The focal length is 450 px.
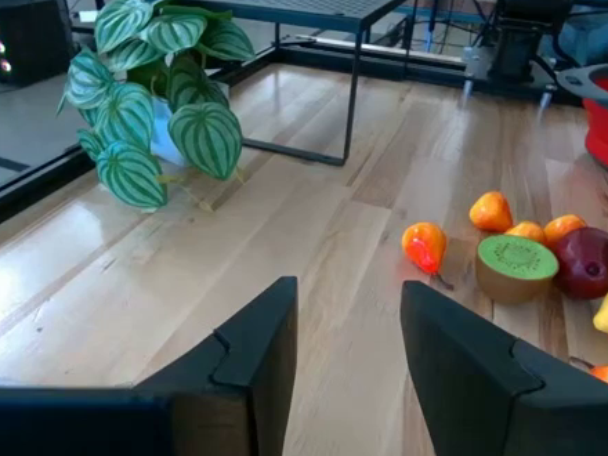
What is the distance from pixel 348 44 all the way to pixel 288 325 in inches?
30.17

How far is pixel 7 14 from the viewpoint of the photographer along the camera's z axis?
291.2 centimetres

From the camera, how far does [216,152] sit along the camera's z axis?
34.0cm

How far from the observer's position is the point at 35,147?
2366 mm

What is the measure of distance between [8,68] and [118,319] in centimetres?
354.3

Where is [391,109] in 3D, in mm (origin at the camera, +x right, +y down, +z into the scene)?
(117, -157, 593)

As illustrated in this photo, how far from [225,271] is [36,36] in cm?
360.9

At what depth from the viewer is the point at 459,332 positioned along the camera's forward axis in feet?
0.250

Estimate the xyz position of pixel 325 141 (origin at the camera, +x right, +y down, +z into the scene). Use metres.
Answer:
(0.024, -0.096, 0.499)

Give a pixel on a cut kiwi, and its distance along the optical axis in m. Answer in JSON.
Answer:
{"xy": [516, 266], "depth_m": 0.281}

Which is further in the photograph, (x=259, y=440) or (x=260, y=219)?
(x=260, y=219)

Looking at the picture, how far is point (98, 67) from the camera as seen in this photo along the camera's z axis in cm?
37.9

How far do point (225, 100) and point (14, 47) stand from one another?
3.416 metres

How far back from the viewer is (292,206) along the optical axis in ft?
1.271

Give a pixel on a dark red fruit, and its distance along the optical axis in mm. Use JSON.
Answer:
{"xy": [592, 259], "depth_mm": 281}

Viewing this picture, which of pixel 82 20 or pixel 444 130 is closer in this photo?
pixel 444 130

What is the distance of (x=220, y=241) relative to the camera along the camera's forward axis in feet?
1.122

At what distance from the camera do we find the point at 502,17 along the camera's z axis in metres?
0.610

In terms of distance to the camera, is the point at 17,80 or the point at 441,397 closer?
the point at 441,397
